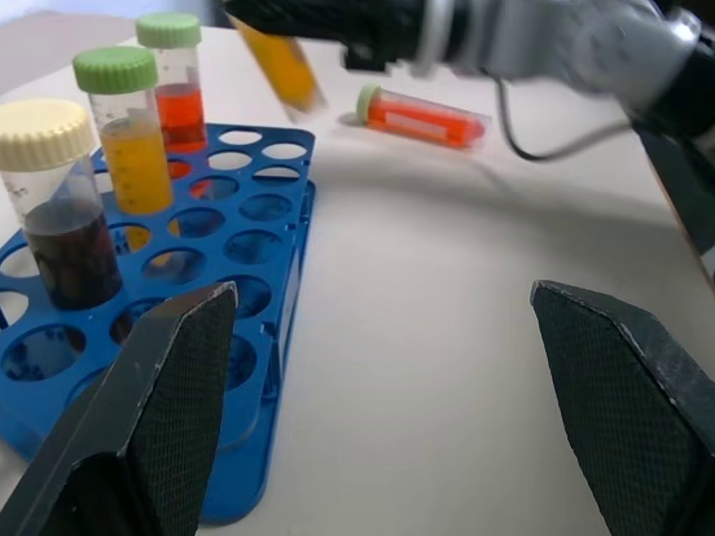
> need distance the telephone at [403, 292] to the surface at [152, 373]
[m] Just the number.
no telephone visible
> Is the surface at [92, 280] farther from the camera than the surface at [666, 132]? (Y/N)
N
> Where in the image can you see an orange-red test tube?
[422, 119]
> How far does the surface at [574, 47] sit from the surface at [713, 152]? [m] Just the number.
0.110
